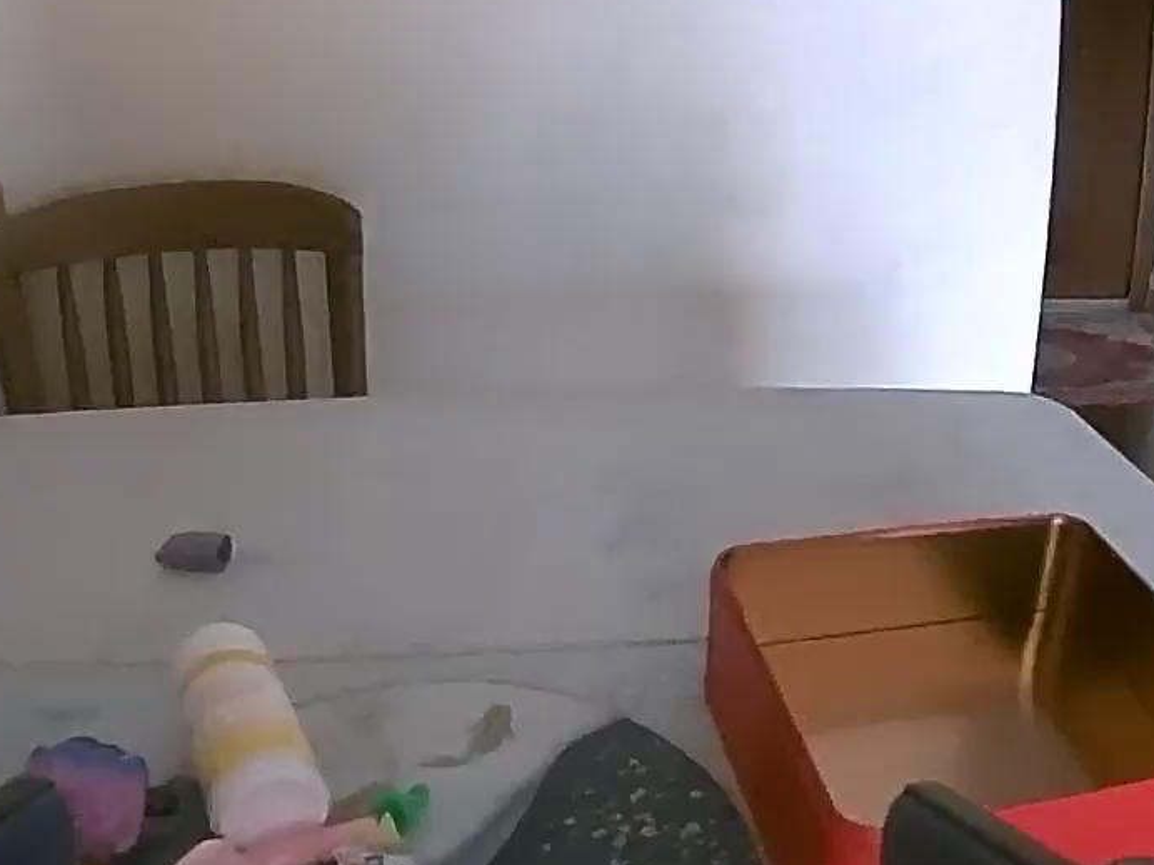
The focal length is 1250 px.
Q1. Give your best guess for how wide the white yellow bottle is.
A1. Approximately 0.040 m

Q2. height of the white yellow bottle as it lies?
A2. Approximately 0.043 m

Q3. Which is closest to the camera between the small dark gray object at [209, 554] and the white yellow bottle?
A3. The white yellow bottle

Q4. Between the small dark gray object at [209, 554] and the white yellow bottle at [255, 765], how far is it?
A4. Approximately 0.224 m

